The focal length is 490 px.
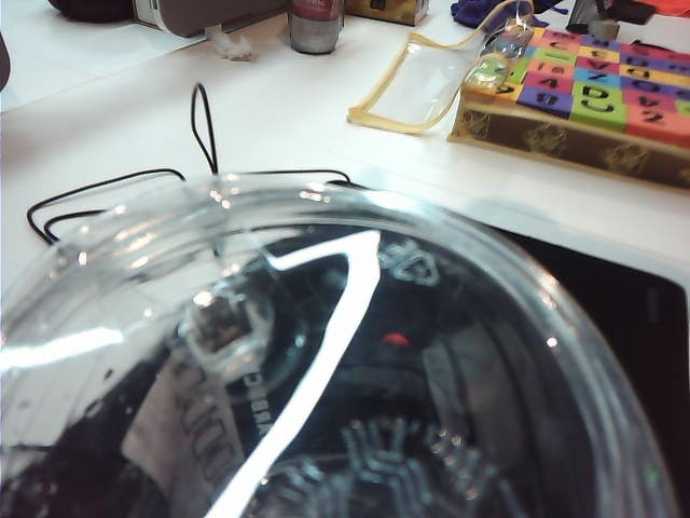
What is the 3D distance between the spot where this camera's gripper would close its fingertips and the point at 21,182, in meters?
0.420

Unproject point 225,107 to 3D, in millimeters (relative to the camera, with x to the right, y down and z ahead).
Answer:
(-144, -171, 550)

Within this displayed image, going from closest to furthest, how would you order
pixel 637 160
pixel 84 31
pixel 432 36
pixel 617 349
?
1. pixel 617 349
2. pixel 637 160
3. pixel 84 31
4. pixel 432 36

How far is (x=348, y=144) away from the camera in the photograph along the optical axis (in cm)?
50.5

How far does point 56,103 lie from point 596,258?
54.8 centimetres

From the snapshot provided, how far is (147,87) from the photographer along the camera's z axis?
0.572 m

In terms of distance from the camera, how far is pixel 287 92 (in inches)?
23.51

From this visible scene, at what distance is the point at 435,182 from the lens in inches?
18.02

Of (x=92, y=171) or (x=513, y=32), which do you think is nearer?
(x=92, y=171)

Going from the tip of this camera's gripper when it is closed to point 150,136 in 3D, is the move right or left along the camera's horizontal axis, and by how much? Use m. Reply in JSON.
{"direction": "left", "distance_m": 0.190}

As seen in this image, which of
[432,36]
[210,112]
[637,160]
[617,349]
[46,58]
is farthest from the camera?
[432,36]

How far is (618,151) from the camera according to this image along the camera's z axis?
47.9 centimetres

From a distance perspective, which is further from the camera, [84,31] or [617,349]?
[84,31]

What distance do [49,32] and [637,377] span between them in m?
0.817

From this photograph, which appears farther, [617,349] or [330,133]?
[330,133]

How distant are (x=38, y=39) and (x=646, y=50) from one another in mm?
824

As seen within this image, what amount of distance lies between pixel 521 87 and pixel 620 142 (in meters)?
0.113

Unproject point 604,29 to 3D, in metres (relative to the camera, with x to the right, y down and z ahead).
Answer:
(0.400, -0.369, 0.787)

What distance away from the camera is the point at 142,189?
411 millimetres

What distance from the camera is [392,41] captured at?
30.94 inches

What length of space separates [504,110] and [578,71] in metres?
0.146

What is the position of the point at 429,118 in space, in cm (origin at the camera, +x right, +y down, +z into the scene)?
(8.8, -16.5, 56.9)

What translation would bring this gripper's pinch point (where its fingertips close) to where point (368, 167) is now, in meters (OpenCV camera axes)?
(0.023, -0.127, 0.375)

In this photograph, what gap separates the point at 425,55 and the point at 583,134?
345mm

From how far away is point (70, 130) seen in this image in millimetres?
478

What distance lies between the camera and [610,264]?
0.375 meters
